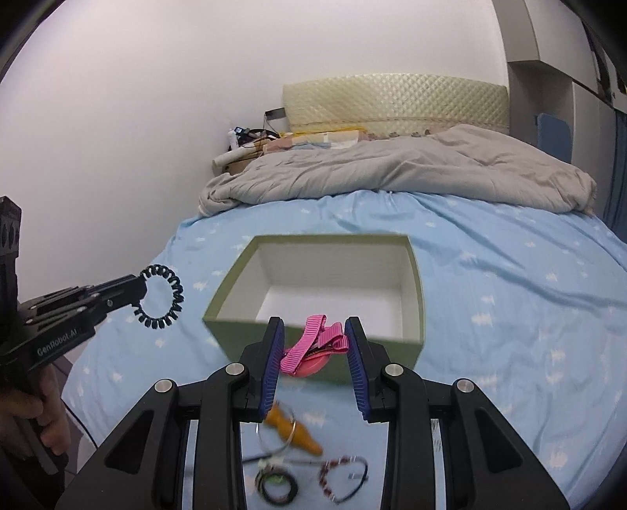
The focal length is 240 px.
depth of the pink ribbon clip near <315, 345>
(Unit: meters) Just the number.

0.104

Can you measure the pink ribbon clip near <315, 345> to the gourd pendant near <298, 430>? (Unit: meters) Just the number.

0.180

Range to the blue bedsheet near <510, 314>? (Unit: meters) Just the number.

0.287

